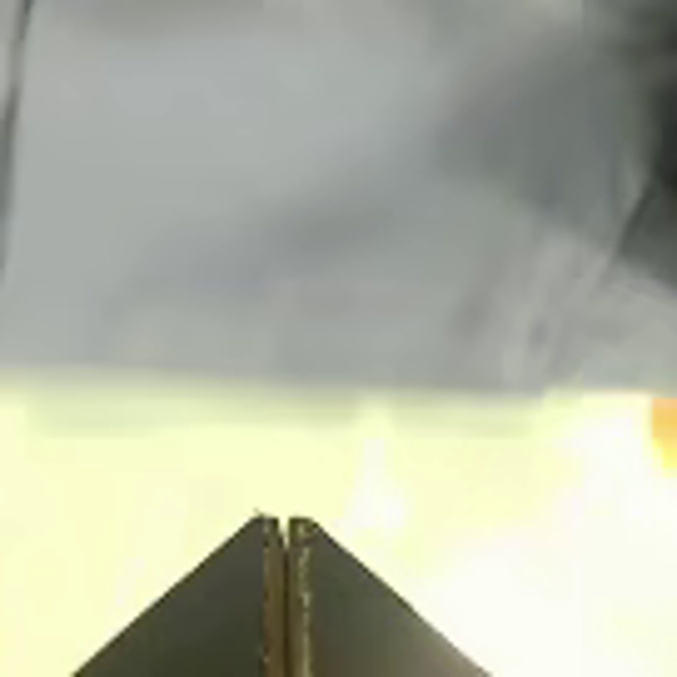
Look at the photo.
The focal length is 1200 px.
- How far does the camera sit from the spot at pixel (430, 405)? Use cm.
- roughly 34.9 centimeters
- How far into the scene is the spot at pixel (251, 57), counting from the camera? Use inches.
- roughly 11.9 inches
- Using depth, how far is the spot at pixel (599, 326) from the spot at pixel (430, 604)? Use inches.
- roughly 4.1 inches
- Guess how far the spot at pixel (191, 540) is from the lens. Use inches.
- roughly 12.2 inches
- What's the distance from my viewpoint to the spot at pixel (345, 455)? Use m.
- roughly 0.334 meters
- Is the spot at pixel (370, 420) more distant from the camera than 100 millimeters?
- yes
